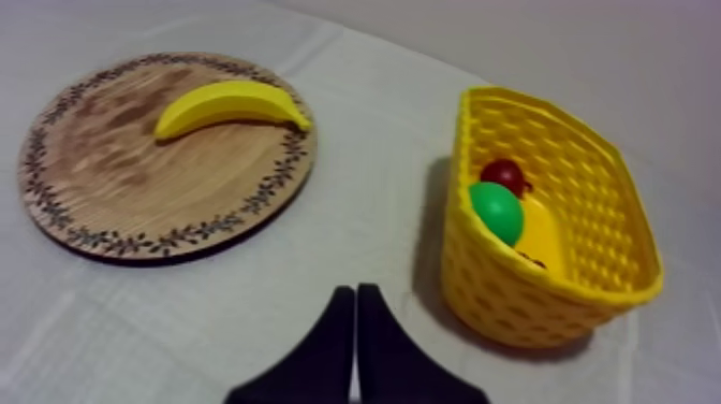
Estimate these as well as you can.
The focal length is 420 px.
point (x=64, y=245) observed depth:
0.258 meters.
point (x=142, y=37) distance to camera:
0.478 meters.
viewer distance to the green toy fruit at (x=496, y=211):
0.325 meters.
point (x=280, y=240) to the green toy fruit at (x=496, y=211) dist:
0.172 meters.
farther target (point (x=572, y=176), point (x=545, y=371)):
Point (x=572, y=176).
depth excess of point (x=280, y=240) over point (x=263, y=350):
0.064 meters.
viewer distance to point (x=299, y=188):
0.362 meters.
